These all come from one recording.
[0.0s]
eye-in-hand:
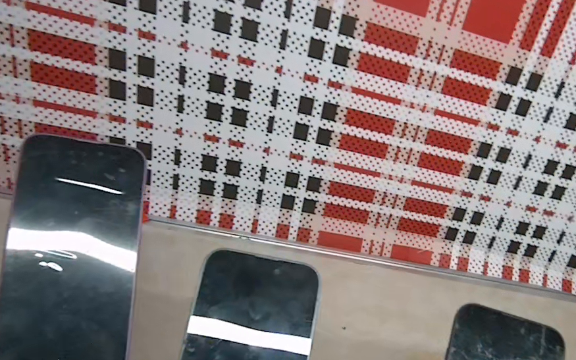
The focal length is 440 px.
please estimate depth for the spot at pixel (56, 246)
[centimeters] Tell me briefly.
31.4 cm from the camera.
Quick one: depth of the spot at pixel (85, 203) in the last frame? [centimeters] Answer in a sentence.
It's about 32.4 cm away.
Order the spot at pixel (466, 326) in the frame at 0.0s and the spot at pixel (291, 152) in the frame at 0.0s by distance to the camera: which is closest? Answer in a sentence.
I'd say the spot at pixel (466, 326) in the frame at 0.0s.
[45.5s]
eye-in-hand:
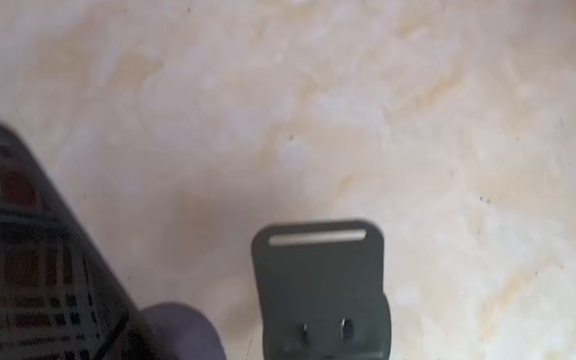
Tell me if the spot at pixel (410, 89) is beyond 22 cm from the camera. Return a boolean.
true
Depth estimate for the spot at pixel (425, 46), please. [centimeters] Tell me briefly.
Looks like 33.4 cm.
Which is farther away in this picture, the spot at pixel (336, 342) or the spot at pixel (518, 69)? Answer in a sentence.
The spot at pixel (518, 69) is the more distant one.
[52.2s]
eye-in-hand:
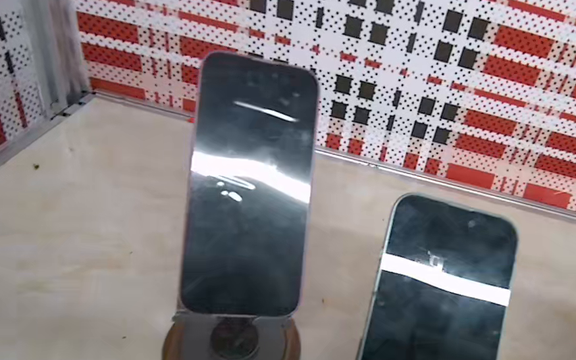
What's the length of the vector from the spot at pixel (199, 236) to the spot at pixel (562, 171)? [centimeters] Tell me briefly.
51.2 cm or so.
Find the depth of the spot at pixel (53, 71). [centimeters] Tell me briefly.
60.6 cm, roughly.
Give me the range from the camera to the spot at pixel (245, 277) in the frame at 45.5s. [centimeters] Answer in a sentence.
That's 29.9 cm.
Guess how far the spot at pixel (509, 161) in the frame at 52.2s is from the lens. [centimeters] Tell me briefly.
Estimated at 56.8 cm.
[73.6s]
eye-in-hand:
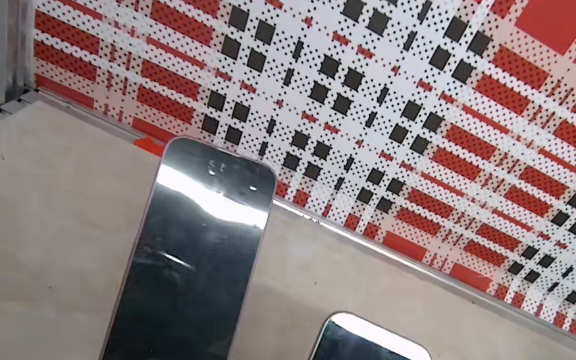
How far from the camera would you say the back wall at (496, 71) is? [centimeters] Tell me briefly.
About 48.9 cm from the camera.
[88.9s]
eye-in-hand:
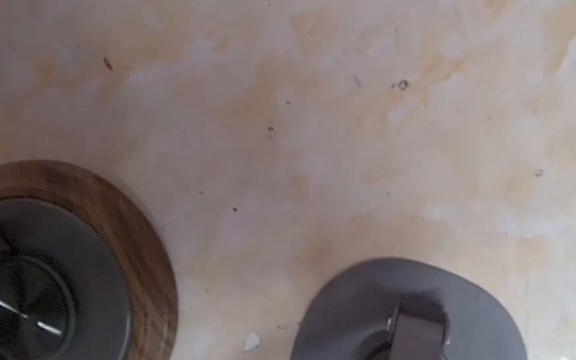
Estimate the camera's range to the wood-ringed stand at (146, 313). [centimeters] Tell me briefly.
Around 16.7 cm.
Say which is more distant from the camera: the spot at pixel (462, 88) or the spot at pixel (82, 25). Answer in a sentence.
The spot at pixel (82, 25) is farther.
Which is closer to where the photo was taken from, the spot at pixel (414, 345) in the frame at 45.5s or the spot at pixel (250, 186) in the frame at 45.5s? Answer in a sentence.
The spot at pixel (414, 345) in the frame at 45.5s is closest.
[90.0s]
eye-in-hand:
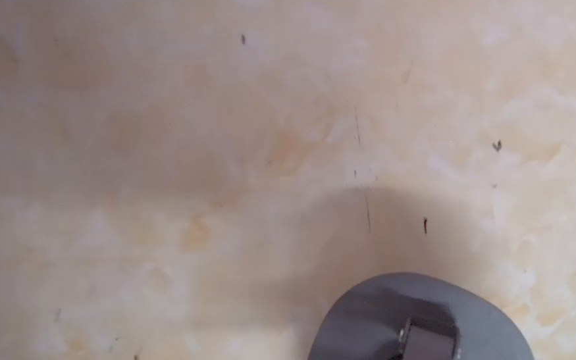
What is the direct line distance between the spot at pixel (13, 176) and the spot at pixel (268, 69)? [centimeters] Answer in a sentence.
My estimate is 10.9 cm.
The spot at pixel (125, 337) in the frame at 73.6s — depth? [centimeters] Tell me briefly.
Depth: 28.5 cm.
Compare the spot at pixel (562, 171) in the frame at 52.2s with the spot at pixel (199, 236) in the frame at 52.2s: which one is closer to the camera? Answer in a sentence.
The spot at pixel (199, 236) in the frame at 52.2s is nearer.
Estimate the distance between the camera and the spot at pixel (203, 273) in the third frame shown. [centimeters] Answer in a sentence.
It's 27.5 cm away.
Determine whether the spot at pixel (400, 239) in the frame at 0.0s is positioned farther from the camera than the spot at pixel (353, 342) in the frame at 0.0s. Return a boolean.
true
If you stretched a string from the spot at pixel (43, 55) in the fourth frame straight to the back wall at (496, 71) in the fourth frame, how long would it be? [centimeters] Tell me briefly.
Best guess: 53.1 cm.
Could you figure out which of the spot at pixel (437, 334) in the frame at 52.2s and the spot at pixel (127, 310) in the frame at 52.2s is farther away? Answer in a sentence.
The spot at pixel (127, 310) in the frame at 52.2s is further away.
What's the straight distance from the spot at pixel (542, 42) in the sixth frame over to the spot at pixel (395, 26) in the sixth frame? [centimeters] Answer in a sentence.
It comes to 7.0 cm.
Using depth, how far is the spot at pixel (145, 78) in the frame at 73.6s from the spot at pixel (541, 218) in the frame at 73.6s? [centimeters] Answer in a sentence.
That's roughly 54.3 cm.
